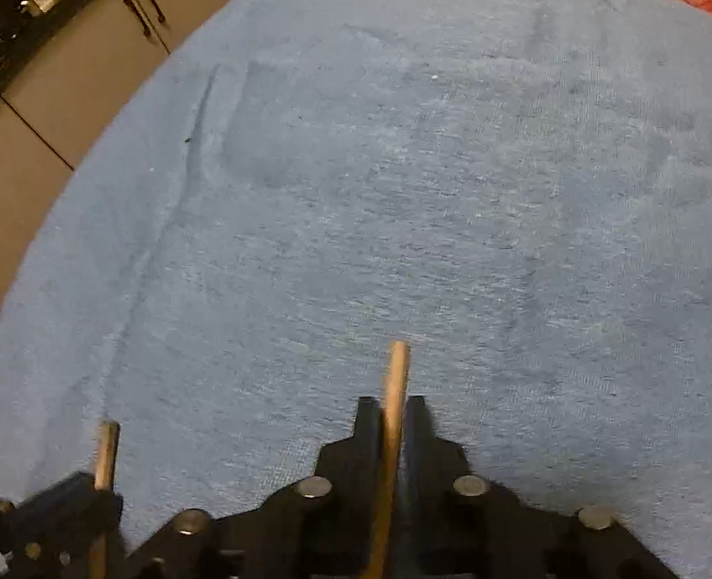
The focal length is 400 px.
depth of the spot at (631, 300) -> That's 11.8 cm.
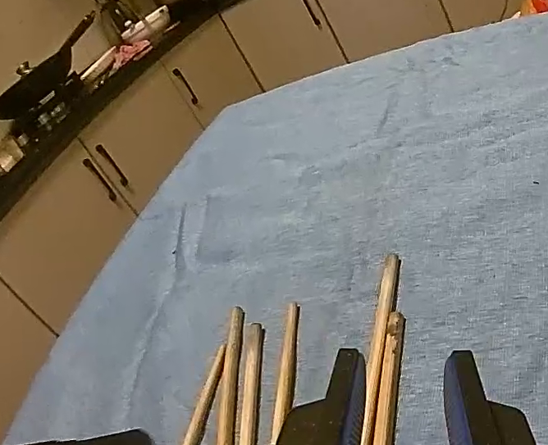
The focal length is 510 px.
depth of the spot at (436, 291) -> That's 24.7 cm.
